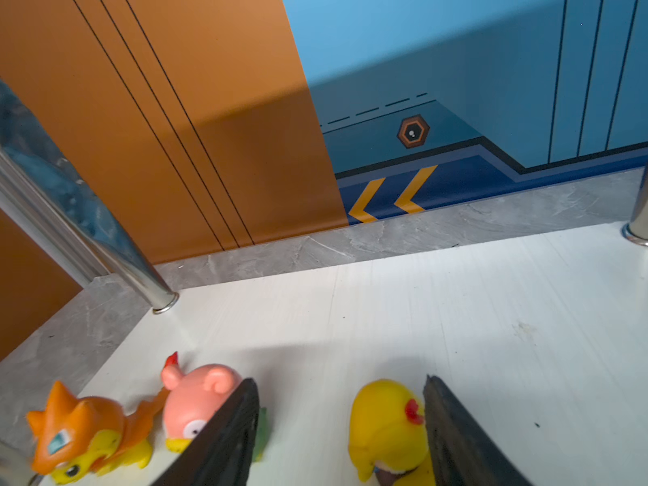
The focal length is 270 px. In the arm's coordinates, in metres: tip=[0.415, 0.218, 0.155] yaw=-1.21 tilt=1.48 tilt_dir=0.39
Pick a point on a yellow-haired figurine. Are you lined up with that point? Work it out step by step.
Yellow-haired figurine: at (388, 436)
Where the gripper would land if lowered vertically: (360, 435)
Offset right in the picture ~ 0.011 m
Offset up in the picture ~ -0.002 m
Picture right, in the arm's axes = (cos(yaw), sin(yaw)) = (cos(-1.21), sin(-1.21)) = (0.353, -0.936)
Picture up, in the arm's axes = (-sin(yaw), cos(yaw)) = (0.936, 0.353)
Move = offset right * picture right + offset up * picture up = 0.011 * (0.353, -0.936) + (-0.002) * (0.936, 0.353) = (0.002, -0.011) m
Goal = tip + move = (0.415, 0.218) + (0.002, -0.011) = (0.417, 0.207) m
Length of the move = sqrt(0.002**2 + (-0.011)**2) = 0.011 m
Lined up (within 0.02 m)? 0.011 < 0.02, so yes
